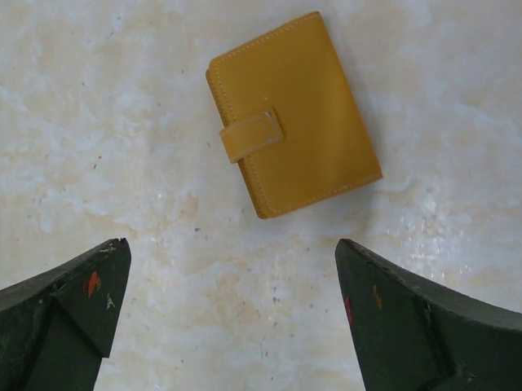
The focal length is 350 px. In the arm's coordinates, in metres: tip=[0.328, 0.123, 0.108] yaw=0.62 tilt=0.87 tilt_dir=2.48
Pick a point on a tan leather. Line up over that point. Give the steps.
Tan leather: pixel (295, 138)
Spot straight below the gripper: (274, 222)
Offset right in the image ≈ 0.016 m
Offset up in the image ≈ 0.053 m
Image right, in the arm's axes = (cos(yaw), sin(yaw)) = (cos(0.62), sin(0.62)) = (0.814, 0.581)
Image up, in the arm's axes = (-sin(yaw), cos(yaw)) = (-0.581, 0.814)
Move = offset right * image right + offset up * image up = 0.016 * (0.814, 0.581) + 0.053 * (-0.581, 0.814) = (-0.018, 0.052) m
Target = tip + move = (0.328, 0.123) + (-0.018, 0.052) = (0.310, 0.175) m
Distance to move = sqrt((-0.018)^2 + 0.052^2) = 0.055 m
Lined up before the move (within 0.02 m)? 0.055 >= 0.02, so no
